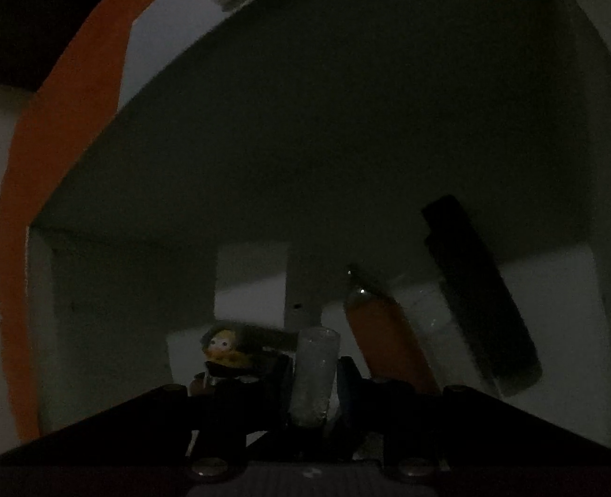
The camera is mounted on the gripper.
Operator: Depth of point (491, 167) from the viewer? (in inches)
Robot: 6.0 in
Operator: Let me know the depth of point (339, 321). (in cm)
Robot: 19.2 cm
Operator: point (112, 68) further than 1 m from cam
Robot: nope
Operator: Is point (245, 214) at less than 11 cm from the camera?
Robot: nope
